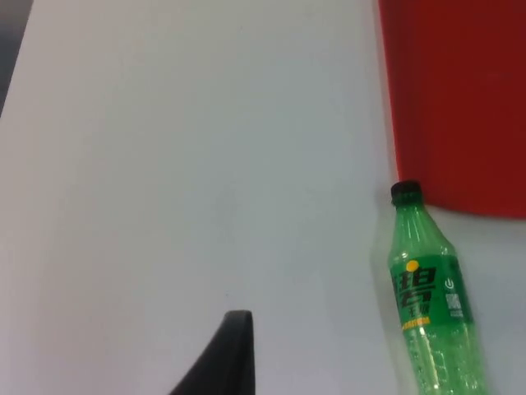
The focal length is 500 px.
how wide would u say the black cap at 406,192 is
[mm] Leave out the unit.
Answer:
28
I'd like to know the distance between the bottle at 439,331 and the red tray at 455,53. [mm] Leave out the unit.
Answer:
355
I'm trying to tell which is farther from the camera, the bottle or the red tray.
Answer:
red tray
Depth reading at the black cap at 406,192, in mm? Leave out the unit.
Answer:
481
